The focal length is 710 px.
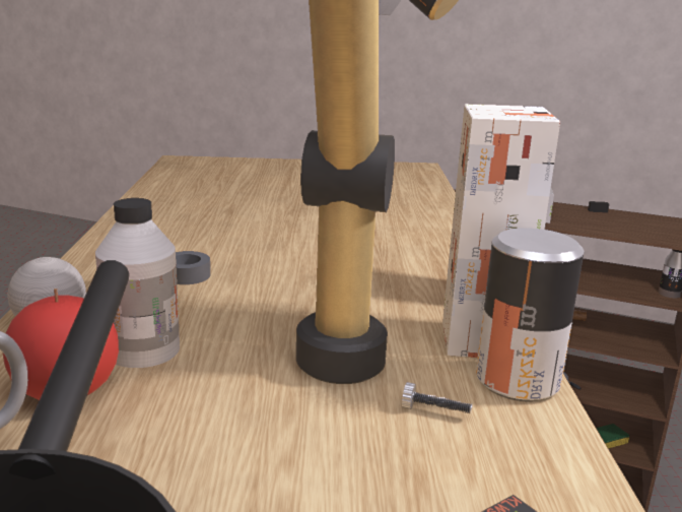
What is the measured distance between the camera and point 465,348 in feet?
2.04

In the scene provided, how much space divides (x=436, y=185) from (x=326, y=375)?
0.65m

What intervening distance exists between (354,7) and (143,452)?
0.32 m

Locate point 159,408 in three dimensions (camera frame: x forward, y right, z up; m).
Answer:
(0.525, -0.135, -0.114)

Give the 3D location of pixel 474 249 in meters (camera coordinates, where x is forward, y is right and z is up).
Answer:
(0.588, 0.108, 0.005)

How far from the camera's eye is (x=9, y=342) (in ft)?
1.45

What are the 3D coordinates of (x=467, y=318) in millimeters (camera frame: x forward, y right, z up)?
(610, 106, -53)

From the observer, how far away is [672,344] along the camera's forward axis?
175.1 cm

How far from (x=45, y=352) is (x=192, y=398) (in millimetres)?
116

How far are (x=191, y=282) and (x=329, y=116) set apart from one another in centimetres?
32.0

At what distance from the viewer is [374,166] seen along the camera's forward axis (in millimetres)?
512

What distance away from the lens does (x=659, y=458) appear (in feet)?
5.70

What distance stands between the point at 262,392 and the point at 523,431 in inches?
7.72

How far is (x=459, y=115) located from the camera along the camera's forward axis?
2.90 meters

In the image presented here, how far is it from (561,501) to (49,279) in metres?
0.44

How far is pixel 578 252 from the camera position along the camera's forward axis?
529 mm

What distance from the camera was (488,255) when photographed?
58.9cm

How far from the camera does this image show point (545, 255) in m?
0.52
